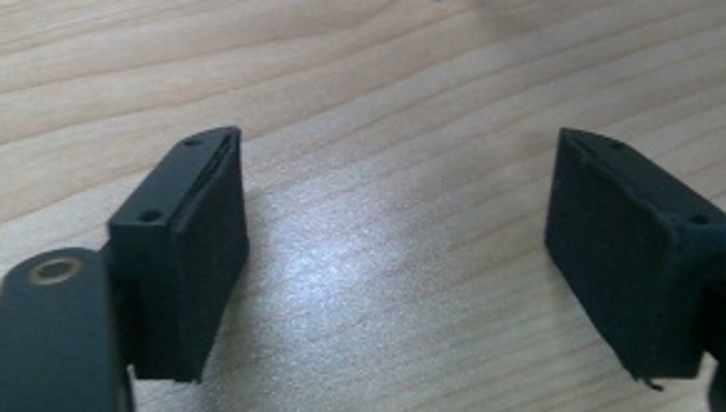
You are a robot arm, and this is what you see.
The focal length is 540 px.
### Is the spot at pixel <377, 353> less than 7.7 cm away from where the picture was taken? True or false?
false

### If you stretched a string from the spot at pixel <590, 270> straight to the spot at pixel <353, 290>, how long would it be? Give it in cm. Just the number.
4.4

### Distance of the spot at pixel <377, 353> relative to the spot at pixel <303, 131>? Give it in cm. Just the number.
5.0

